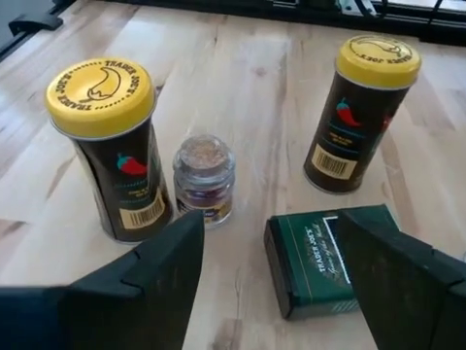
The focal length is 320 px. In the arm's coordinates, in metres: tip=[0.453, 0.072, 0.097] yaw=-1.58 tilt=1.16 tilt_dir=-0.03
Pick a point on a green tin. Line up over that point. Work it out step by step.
Green tin: at (326, 262)
Where the gripper would land: (250, 330)
Error right in the picture ≈ 0.041 m
Error up in the picture ≈ 0.026 m
Picture right, in the arm's axes = (cos(yaw), sin(yaw)) = (cos(-1.58), sin(-1.58)) = (-0.009, -1.000)
Picture up, in the arm's axes = (-sin(yaw), cos(yaw)) = (1.000, -0.009)
Move = error right × picture right + error up × picture up = 0.041 × (-0.009, -1.000) + 0.026 × (1.000, -0.009) = (0.026, -0.041) m
New position = tip + move = (0.453, 0.072) + (0.026, -0.041) = (0.479, 0.031) m
Distance to move = √(0.026² + (-0.041)²) = 0.049 m
Lined up to begin with (within 0.02 m)? 0.049 ≥ 0.02, so no
